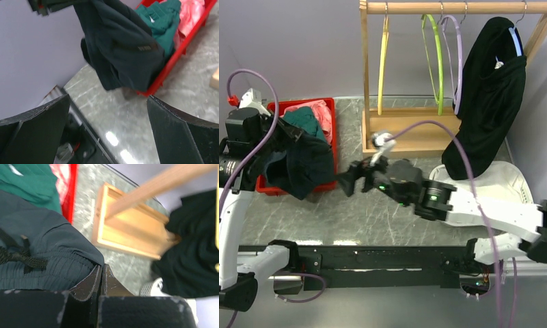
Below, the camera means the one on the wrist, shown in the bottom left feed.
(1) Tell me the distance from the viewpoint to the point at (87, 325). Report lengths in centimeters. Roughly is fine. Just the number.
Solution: 6
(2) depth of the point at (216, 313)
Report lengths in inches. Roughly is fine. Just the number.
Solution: 28
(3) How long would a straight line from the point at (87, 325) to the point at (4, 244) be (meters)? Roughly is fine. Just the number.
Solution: 0.18
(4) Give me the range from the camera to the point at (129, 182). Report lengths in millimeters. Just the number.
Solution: 720
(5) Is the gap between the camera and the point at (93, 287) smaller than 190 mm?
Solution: Yes
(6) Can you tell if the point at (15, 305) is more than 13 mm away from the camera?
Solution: Yes
